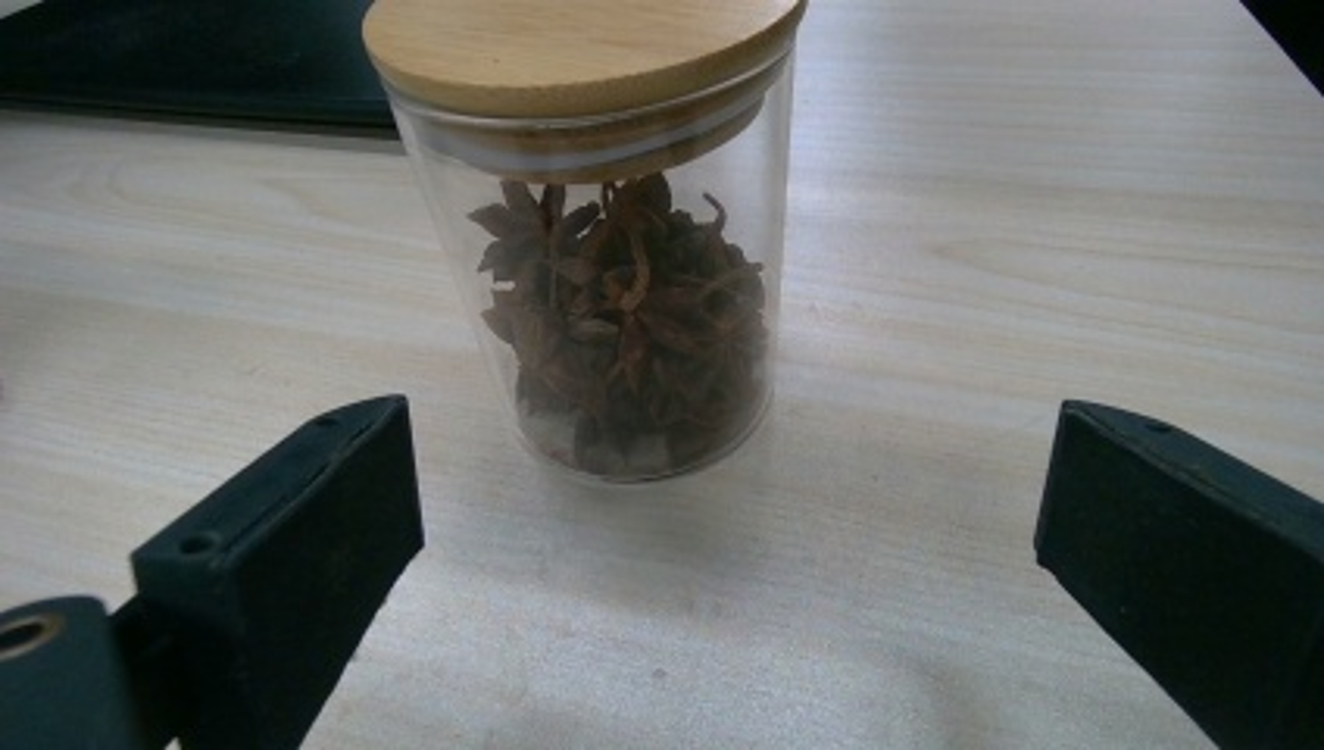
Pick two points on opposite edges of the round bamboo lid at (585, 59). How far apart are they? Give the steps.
Physical size ≈ 5.5 cm
Opposite edges: (373, 59), (775, 59)
Apparent size = 775 - 373 = 402 px
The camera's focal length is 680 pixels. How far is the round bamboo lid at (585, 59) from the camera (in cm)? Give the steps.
Distance = focal length · physical size / apparent size = 680 · 5.5 / 402 = 9.3 cm
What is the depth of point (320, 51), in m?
0.309
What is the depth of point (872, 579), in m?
0.126
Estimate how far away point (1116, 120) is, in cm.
23.0
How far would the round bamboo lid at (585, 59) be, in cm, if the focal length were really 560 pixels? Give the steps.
Distance = focal length · physical size / apparent size = 560 · 5.5 / 402 = 7.7 cm
